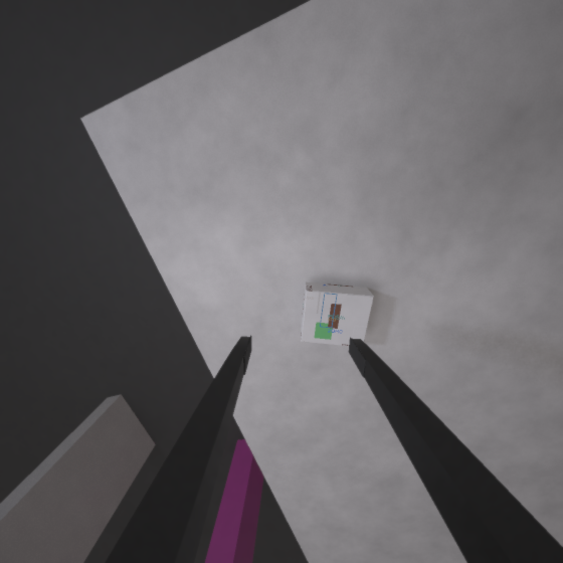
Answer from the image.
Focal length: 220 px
the box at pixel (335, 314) horizontal side vs hand: Right
in-plane offset from the gripper's centerline to the spot at pixel (377, 490): 13.3 cm right / 31.7 cm down
left or right from the jaws to the spot at pixel (518, 50): Right
the spot at pixel (456, 352) left-right offset from the gripper axis: 18.5 cm right
viewer distance to the box: 21.2 cm
vertical gripper jog to the spot at pixel (456, 352) in wrist frame: 7.5 cm down
the spot at pixel (518, 50) approach depth from fingertips: 9.4 cm
